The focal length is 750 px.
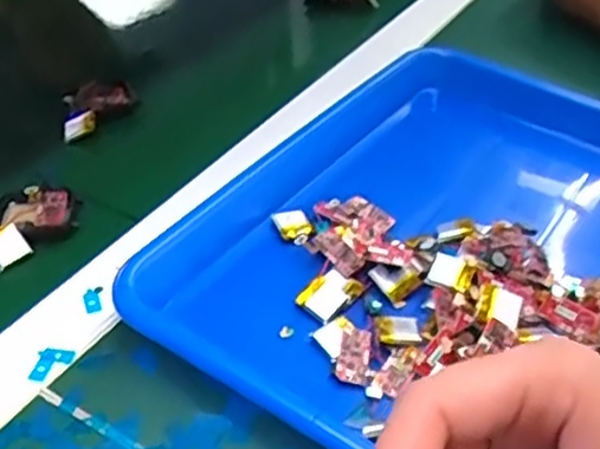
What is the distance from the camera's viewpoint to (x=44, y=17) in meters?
1.217

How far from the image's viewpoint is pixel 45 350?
1.168ft

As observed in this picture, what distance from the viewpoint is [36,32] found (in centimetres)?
122.0

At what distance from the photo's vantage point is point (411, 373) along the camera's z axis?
1.139 ft

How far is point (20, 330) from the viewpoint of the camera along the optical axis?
37.0 cm

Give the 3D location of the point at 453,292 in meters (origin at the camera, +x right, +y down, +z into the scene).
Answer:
(0.077, 0.034, 0.374)

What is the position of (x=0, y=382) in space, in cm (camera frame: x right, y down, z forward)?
(-13.6, 7.2, 34.2)

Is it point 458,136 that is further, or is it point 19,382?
point 458,136

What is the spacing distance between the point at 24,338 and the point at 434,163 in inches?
14.15

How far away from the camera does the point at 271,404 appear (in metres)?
0.310

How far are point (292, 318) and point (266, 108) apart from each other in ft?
3.757

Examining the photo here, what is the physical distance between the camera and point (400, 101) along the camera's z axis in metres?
0.566

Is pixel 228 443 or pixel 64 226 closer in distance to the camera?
pixel 228 443

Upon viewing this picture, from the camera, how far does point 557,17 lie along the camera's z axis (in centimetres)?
66.7

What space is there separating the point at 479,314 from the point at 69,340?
0.648 ft

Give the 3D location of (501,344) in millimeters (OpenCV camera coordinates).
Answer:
(88, 53, 325)

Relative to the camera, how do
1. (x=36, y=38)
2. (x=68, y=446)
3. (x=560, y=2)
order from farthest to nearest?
1. (x=36, y=38)
2. (x=560, y=2)
3. (x=68, y=446)

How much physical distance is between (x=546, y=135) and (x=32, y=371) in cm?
36.1

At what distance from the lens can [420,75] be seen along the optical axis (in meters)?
0.544

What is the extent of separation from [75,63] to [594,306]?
42.80 inches

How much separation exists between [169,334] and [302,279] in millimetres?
84

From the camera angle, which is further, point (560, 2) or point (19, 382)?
point (560, 2)

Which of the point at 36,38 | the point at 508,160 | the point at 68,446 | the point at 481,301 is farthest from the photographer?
the point at 36,38
